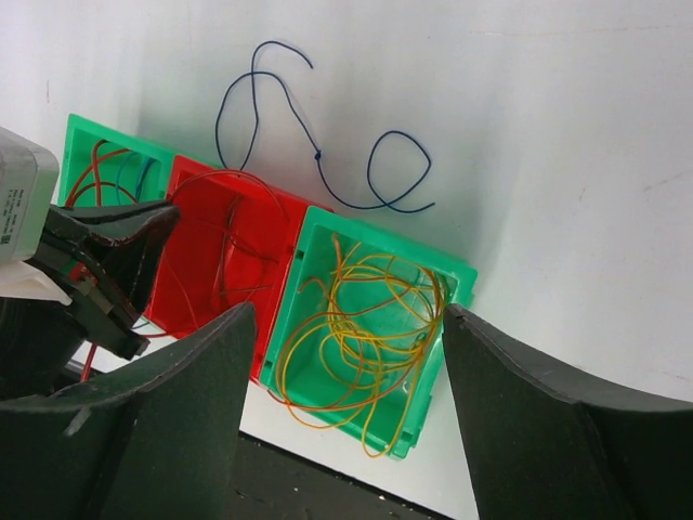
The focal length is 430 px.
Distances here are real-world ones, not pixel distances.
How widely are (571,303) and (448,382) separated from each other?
11.6cm

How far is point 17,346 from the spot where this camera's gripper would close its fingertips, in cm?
15.0

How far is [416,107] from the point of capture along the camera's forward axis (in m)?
0.335

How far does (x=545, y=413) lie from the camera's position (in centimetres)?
7.0

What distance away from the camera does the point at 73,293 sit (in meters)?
0.183

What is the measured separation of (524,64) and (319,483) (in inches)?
16.01

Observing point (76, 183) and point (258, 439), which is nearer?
point (76, 183)

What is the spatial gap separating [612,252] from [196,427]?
0.306 metres

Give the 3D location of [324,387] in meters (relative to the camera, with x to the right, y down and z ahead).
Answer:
(-0.024, 0.109, 0.371)

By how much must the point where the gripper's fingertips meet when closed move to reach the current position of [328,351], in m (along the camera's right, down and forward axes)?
(-0.019, 0.063, 0.234)

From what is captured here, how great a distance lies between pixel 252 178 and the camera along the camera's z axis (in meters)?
0.354

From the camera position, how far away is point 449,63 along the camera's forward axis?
322 millimetres

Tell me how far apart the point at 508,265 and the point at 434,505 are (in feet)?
0.734

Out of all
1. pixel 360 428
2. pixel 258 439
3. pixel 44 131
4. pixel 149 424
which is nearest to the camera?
pixel 149 424

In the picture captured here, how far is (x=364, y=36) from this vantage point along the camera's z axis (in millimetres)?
342

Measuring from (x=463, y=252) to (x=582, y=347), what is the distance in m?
0.112

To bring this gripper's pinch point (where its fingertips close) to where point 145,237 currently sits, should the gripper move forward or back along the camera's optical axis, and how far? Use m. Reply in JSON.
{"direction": "forward", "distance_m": 0.106}

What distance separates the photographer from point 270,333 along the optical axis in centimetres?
31.6

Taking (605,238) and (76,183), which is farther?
(76,183)

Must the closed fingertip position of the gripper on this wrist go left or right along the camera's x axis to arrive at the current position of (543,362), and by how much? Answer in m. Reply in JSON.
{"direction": "right", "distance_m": 0.042}

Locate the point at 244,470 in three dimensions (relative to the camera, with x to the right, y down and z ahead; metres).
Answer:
(-0.113, 0.218, 0.442)

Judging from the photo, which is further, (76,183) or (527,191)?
(76,183)

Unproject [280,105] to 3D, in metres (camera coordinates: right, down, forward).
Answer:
(-0.063, -0.140, 0.377)

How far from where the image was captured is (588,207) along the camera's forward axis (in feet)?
0.989

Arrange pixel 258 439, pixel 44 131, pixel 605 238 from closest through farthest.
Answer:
pixel 605 238
pixel 258 439
pixel 44 131

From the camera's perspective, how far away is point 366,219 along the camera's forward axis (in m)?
0.363

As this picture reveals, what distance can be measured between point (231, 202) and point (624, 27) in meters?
0.331
